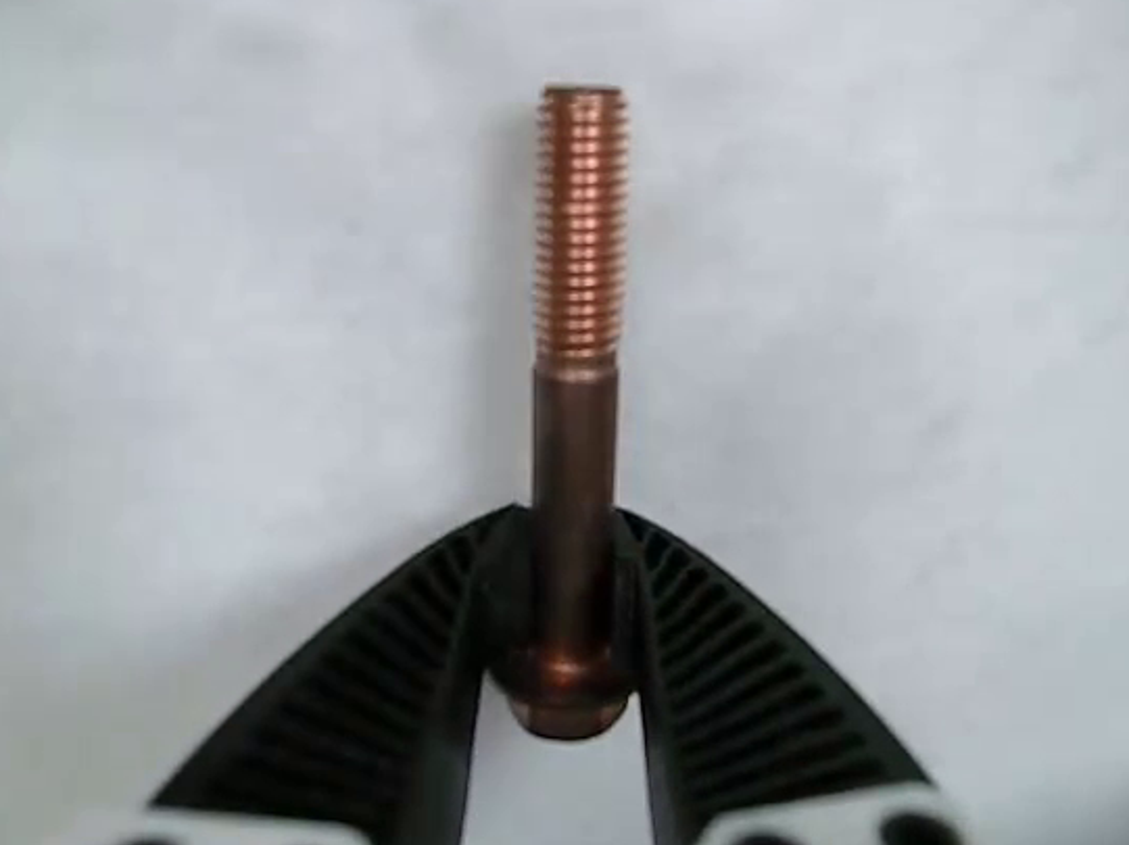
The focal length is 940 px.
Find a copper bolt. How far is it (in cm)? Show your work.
Position in the image: (577, 699)
Endpoints: (568, 738), (598, 87)
Size in the image = sqrt((598 - 568)^2 + (738 - 87)^2) = 652 px
Actual size ≈ 7.9 cm
Distance = focal length * actual size / size in the image = 940 * 7.9 / 652 = 11.4 cm
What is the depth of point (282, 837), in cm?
7.4
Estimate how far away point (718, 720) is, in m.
0.093
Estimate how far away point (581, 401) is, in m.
0.113
